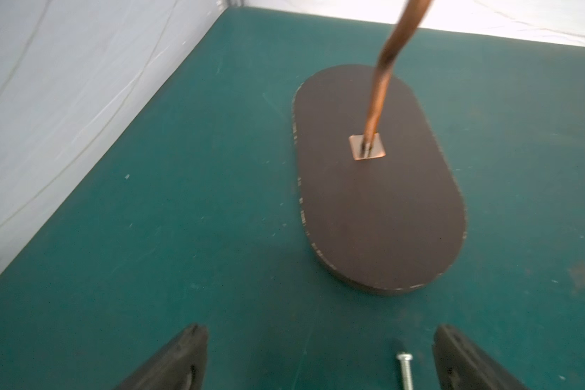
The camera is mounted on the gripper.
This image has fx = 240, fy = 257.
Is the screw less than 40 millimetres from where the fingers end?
No.
